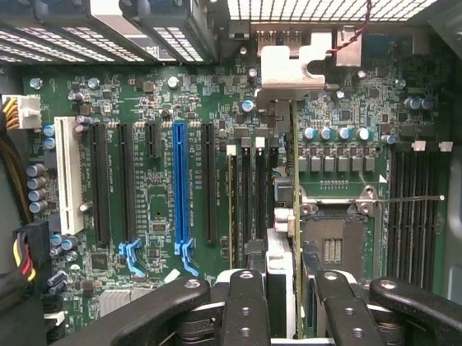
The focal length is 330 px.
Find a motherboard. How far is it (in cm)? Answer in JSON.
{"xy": [165, 173], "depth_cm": 24.6}
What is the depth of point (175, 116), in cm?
24.2
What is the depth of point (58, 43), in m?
0.17
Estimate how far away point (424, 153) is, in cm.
24.8
